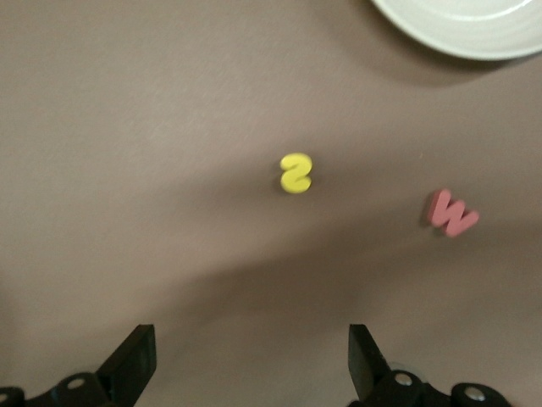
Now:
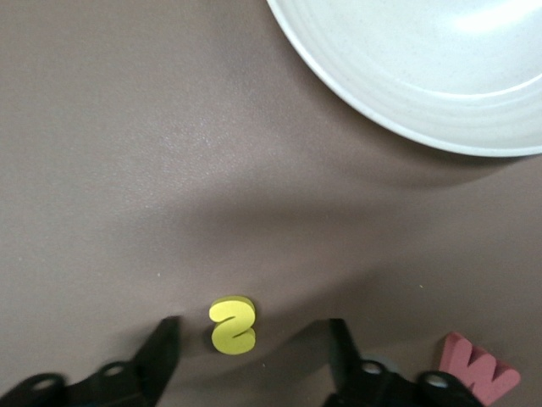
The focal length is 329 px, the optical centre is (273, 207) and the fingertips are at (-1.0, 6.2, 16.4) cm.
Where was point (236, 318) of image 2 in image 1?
[298, 166]
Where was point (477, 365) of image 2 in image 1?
[452, 208]
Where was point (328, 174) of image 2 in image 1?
[362, 72]
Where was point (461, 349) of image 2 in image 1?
[444, 197]
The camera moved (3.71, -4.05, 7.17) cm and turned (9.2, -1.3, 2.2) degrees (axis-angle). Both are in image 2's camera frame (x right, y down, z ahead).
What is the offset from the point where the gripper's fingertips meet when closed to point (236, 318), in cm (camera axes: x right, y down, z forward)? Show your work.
Same point in image 1: (298, 166)
Lens distortion: small
Without the rotation = (298, 166) rotated by (-9.2, 1.3, -2.2) degrees = (305, 218)
Shift in y = 218 - 318 = -100 px
Pixels from centre = 218 - 207 = 11 px
Depth = (focal length * move down - pixels from centre * move ahead) / shift = (329 * (-4.05) - 11 * 7.17) / (-100) = (-1332.45 - 78.87) / (-100) = -1411.32 / (-100) = 14.1 cm
Right of the camera = (x - centre x) * depth / focal length = (236 - 273) * 14.1 / 329 = -1.6 cm
Down from the camera = (y - centre y) * depth / focal length = (318 - 207) * 14.1 / 329 = 4.8 cm
From the fingertips = (right, down, depth) - fingertips = (-1.6, 4.8, 14.1) - (-1.0, 6.2, 16.4) = (-0.6, -1.4, -2.3) cm
Between the fingers? maybe
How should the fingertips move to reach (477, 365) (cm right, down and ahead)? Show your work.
Same point in image 1: (452, 208)
Lens distortion: small
Without the rotation = (452, 208) rotated by (-9.2, 1.3, -2.2) degrees = (465, 254)
Shift in y = 254 - 365 = -111 px
Pixels from centre = 254 - 207 = 47 px
Depth = (focal length * move down - pixels from centre * move ahead) / shift = (329 * (-4.05) - 47 * 7.17) / (-111) = (-1332.45 - 336.99) / (-111) = -1669.44 / (-111) = 15.0 cm
Right of the camera = (x - centre x) * depth / focal length = (477 - 273) * 15.0 / 329 = 9.3 cm
Down from the camera = (y - centre y) * depth / focal length = (365 - 207) * 15.0 / 329 = 7.2 cm
From the fingertips = (right, down, depth) - fingertips = (9.3, 7.2, 15.0) - (-1.0, 6.2, 16.4) = (10.3, 1.0, -1.4) cm
Between the fingers? no
